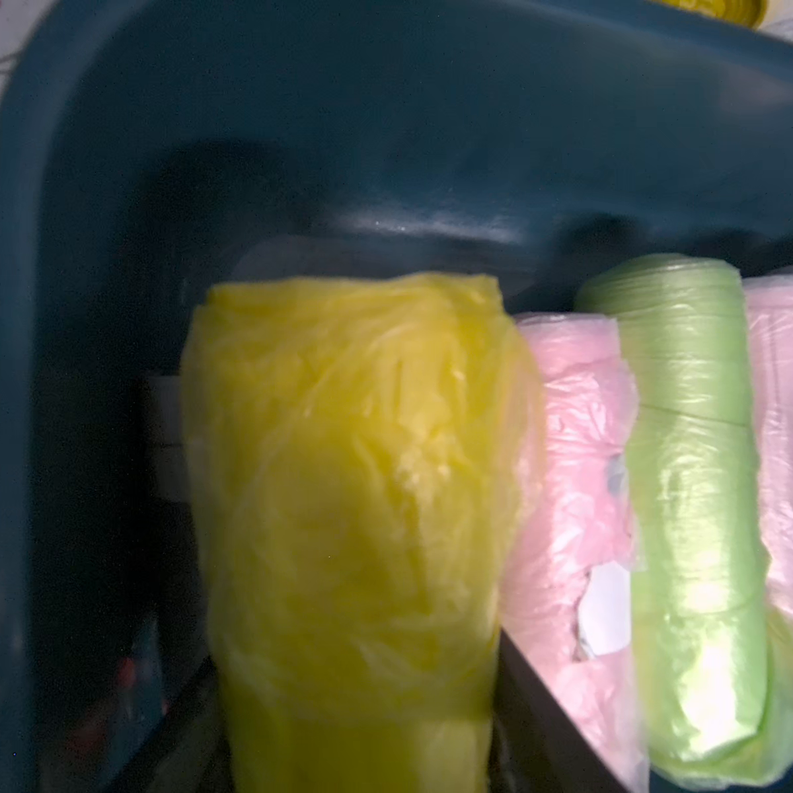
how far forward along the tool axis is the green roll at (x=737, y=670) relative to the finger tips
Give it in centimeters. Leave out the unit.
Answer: 1.6
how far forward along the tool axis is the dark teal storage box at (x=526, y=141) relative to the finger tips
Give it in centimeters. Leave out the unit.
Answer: 7.2
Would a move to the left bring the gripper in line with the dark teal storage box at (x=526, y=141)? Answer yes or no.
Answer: No
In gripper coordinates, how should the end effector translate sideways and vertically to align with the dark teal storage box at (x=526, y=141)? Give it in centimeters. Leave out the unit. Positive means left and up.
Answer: -4.5, 9.1
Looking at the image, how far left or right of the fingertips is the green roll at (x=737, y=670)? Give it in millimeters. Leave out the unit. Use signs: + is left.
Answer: -106
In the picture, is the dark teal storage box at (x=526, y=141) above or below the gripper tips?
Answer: Above
